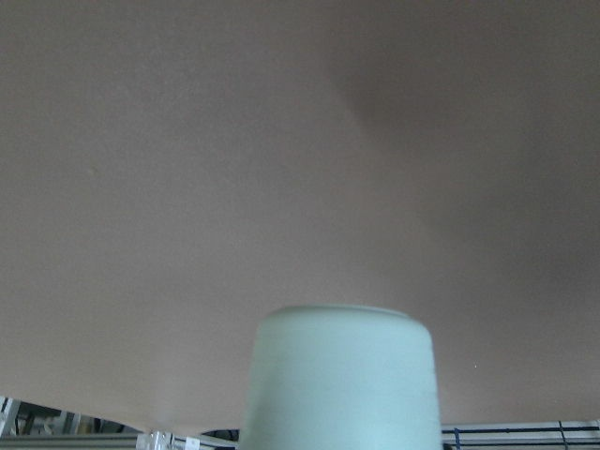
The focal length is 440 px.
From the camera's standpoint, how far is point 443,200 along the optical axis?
18.2cm

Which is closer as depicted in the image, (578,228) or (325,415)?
(325,415)

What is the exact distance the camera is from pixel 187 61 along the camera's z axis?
0.425 feet

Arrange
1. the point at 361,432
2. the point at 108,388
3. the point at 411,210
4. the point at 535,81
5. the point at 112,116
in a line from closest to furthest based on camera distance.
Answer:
the point at 361,432
the point at 535,81
the point at 112,116
the point at 411,210
the point at 108,388

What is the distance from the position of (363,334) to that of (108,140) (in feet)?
0.391

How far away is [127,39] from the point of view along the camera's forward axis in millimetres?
124

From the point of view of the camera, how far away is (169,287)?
28.4cm

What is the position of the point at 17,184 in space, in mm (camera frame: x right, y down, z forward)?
(-125, -19, 191)

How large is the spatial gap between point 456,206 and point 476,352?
0.753 feet

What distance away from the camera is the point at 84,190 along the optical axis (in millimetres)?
193

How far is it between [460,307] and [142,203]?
8.05 inches

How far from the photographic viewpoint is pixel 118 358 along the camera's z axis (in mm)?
466

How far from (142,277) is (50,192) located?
0.300 ft

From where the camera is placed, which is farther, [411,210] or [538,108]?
[411,210]

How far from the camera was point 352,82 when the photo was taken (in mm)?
133

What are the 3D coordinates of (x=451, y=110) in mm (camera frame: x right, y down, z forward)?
(48, -38, 139)

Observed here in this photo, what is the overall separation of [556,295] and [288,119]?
20.7 centimetres

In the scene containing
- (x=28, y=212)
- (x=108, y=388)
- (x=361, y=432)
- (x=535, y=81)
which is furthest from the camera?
(x=108, y=388)

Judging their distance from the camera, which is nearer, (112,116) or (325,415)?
(325,415)

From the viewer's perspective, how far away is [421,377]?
4.27 inches

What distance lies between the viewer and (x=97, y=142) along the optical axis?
164 millimetres

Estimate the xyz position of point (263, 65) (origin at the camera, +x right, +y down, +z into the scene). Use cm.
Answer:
(-1.1, -4.8, 12.9)

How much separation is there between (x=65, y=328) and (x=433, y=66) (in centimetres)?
38.0
